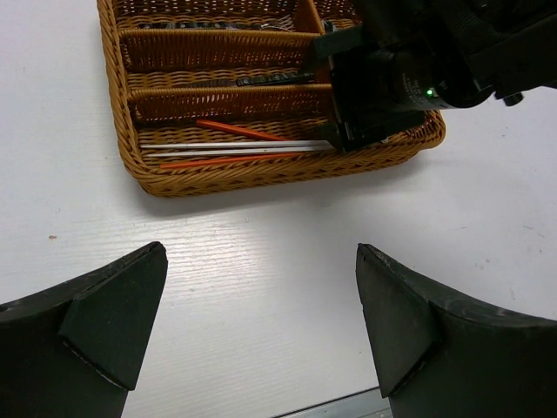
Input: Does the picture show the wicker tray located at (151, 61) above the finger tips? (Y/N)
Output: Y
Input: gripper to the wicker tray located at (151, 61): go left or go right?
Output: left
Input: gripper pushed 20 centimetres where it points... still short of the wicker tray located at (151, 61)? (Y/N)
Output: Y
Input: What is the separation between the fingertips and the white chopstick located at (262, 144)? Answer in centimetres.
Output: around 28.8 centimetres
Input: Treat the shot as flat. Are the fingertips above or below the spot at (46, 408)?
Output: above
